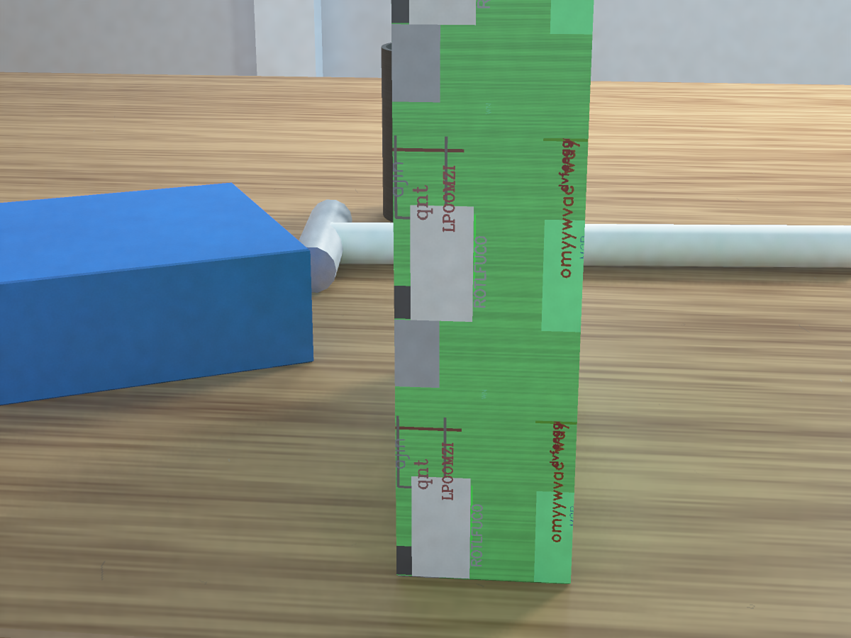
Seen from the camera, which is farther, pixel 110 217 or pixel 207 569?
pixel 110 217

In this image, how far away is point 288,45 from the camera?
321.8 centimetres

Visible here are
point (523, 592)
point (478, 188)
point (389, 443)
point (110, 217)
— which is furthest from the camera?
point (110, 217)

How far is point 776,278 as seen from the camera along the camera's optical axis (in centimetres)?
76.1

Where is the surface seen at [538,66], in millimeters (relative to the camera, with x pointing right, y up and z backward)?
(33, 73, -382)

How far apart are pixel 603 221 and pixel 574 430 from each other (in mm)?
482

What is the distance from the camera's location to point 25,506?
1.609ft

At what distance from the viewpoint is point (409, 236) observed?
0.40 meters

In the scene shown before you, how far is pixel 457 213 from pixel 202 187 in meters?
0.36

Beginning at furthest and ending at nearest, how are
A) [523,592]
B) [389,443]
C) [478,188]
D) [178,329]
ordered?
[178,329], [389,443], [523,592], [478,188]

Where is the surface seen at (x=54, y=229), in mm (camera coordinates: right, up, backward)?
(-183, 44, -648)

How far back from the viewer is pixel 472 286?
1.329 feet

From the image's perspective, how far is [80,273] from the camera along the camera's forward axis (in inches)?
22.74

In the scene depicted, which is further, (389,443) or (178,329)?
(178,329)

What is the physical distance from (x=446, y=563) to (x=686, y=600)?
79 millimetres

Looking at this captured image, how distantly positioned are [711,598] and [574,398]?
82 millimetres

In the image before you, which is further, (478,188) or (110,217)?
(110,217)

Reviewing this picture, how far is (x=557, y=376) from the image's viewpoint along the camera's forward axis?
0.41 metres

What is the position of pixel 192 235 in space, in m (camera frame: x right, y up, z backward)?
(-0.113, 0.040, -0.636)

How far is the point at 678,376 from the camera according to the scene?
24.22 inches

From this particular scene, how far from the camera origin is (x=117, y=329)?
59.1 cm

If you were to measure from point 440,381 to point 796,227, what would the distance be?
1.374 feet

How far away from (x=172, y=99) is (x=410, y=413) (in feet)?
3.26
